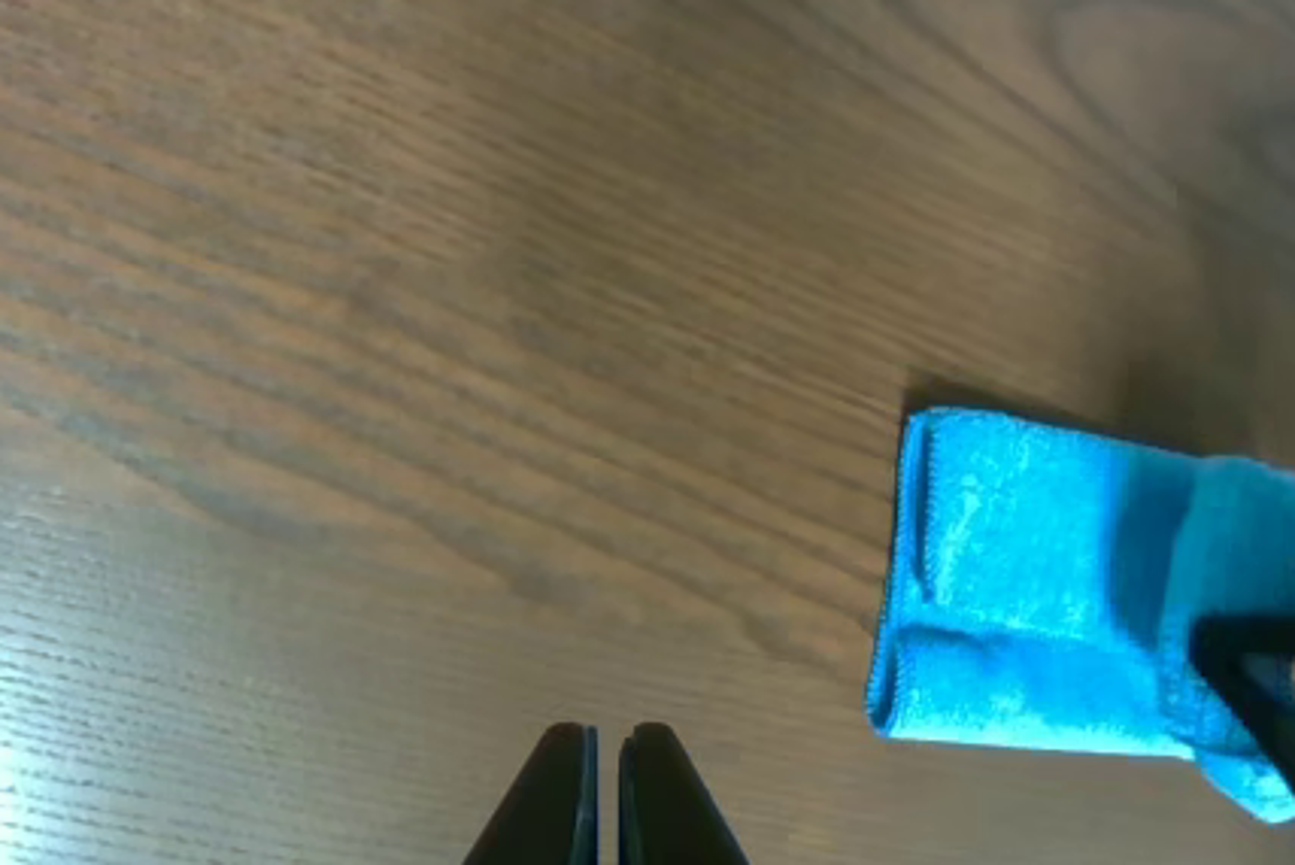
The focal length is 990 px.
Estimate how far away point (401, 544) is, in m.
0.286
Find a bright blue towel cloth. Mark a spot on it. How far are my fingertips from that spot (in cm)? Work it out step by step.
Where the fingertips would meet: pixel (592, 774), depth: about 9.5 cm
Bright blue towel cloth: pixel (1084, 541), depth: about 35.2 cm
Forward = object depth - fingertip depth = 35.2 - 9.5 = 25.7 cm
Right of the fingertips: about 17.4 cm
Down from the fingertips: about 0.8 cm
Distance = sqrt(forward^2 + right^2 + down^2) = sqrt(25.7^2 + 17.4^2 + 0.8^2) = 31.0 cm
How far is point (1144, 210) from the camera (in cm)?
37.2
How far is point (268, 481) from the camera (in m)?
0.274
